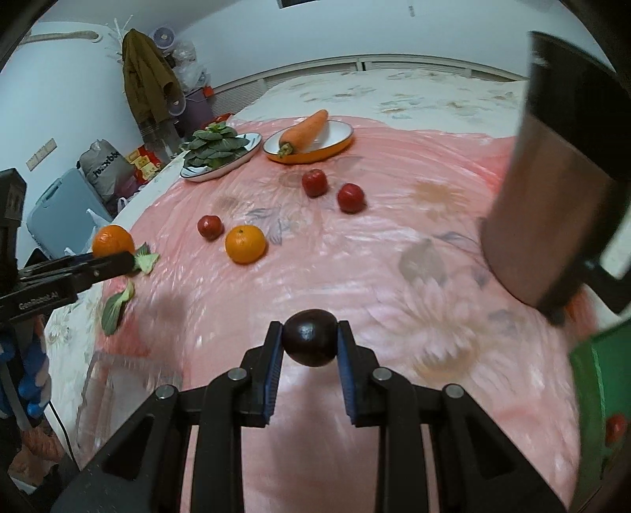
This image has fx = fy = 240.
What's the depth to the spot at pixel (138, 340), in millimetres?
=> Around 220 mm
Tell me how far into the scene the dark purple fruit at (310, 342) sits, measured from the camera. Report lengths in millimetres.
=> Around 107 mm
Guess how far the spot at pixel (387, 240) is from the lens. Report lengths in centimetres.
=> Around 23.2 cm
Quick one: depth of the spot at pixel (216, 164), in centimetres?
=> Around 42.1 cm
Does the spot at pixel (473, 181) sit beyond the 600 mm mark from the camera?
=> No
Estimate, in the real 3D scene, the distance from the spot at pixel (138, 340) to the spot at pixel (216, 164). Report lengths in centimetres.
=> Around 34.7 cm
